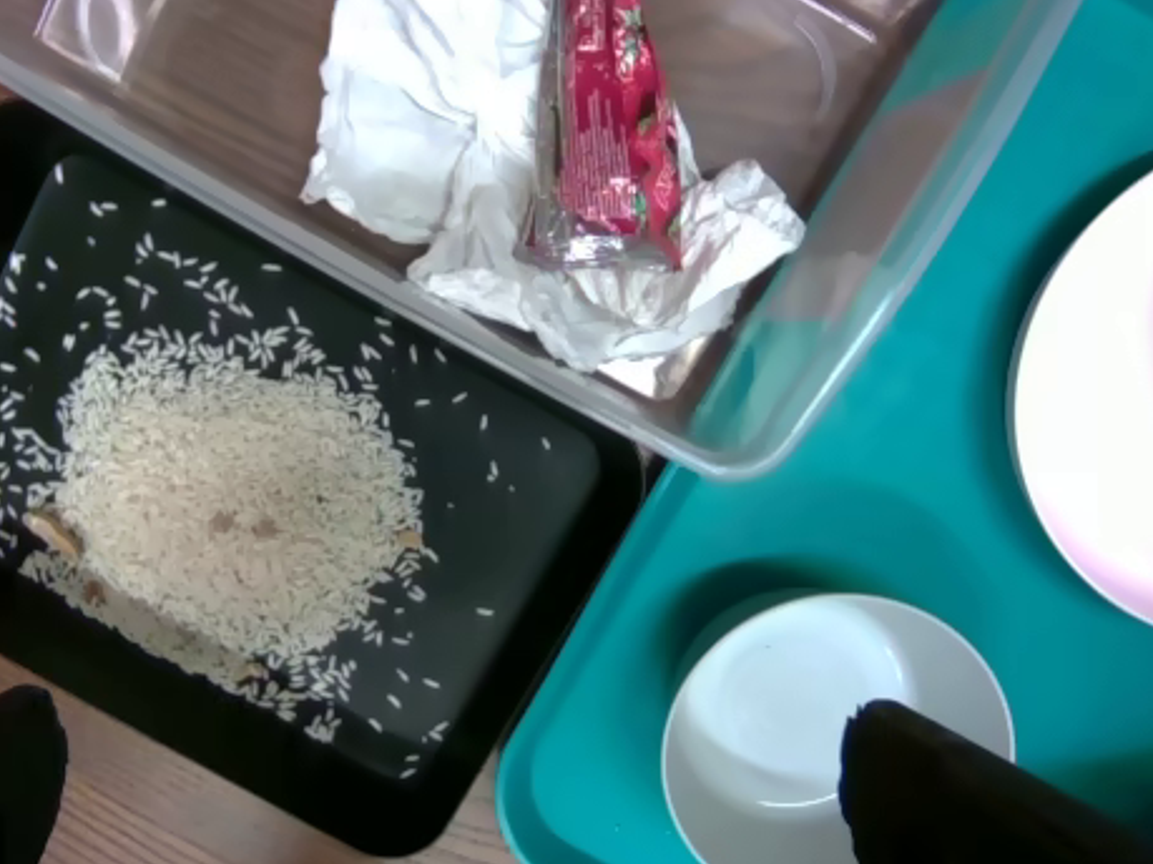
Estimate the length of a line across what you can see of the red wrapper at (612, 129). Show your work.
True size ≈ 4.3 cm
Edge pixels: (541, 129), (674, 129)
Apparent size = 674 - 541 = 133 px
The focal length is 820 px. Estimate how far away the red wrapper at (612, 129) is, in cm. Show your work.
Depth = focal length * true size / apparent size = 820 * 4.3 / 133 = 26.5 cm
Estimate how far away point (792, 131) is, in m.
0.301
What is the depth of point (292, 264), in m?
0.315
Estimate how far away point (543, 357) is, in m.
0.283
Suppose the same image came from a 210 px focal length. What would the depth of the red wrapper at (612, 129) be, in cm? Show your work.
Depth = focal length * true size / apparent size = 210 * 4.3 / 133 = 6.8 cm
